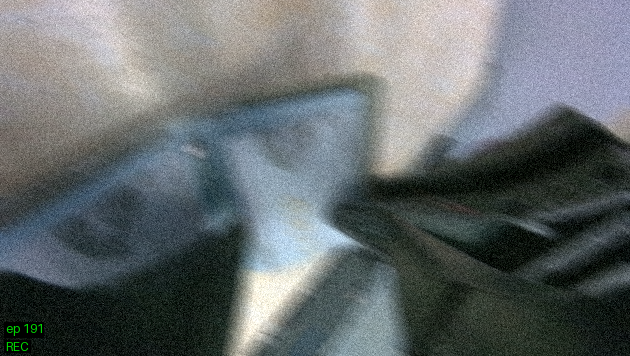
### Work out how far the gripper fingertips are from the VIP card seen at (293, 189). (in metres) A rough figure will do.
0.02 m

